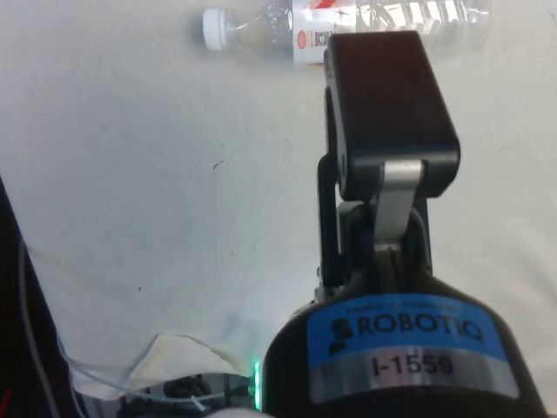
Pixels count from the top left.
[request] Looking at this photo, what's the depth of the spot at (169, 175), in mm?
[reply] ~562 millimetres.
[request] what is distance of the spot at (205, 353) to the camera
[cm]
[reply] ~72.4 centimetres.
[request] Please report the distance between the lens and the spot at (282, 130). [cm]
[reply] ~53.1 centimetres.
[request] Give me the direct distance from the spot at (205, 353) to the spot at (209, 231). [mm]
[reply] ~204 millimetres.
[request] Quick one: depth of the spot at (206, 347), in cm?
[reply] ~72.2 centimetres.
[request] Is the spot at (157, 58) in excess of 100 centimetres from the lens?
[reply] Nope.
